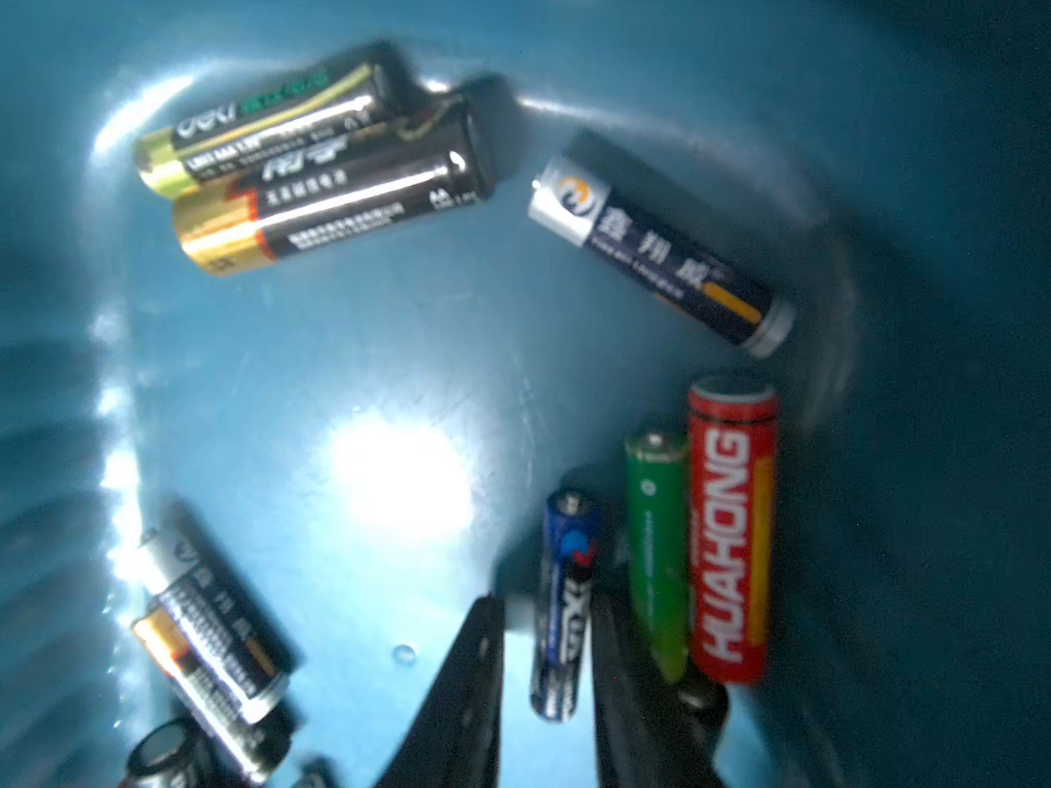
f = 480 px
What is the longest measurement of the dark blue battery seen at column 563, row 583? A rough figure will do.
It comes to about 4 centimeters.

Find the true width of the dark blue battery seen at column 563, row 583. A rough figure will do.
About 1 centimeter across.

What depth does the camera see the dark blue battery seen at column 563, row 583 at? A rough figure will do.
The camera is 9 centimeters from the dark blue battery seen at column 563, row 583.

